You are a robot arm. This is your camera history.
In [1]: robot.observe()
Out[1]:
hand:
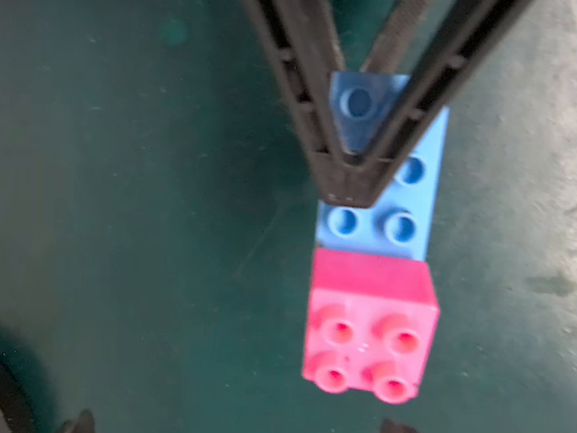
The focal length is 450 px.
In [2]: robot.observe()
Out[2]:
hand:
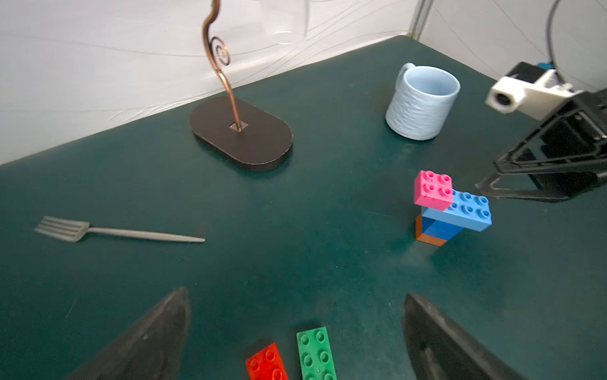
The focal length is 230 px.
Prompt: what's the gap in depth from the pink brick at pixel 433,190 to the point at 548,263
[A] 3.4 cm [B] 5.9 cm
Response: B

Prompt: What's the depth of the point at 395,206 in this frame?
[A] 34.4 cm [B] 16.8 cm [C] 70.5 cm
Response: A

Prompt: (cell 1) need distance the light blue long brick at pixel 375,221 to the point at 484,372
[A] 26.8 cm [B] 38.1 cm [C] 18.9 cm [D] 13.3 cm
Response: D

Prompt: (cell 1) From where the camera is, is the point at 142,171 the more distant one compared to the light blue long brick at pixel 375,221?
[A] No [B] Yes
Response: B

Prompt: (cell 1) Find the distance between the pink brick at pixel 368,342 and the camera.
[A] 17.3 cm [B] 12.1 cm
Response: B

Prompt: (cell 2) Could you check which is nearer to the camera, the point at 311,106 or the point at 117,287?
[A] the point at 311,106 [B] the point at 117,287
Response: B

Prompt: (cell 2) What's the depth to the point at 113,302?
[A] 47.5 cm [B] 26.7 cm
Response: B

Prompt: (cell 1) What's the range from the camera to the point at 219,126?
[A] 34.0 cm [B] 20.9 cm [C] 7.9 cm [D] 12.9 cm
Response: B

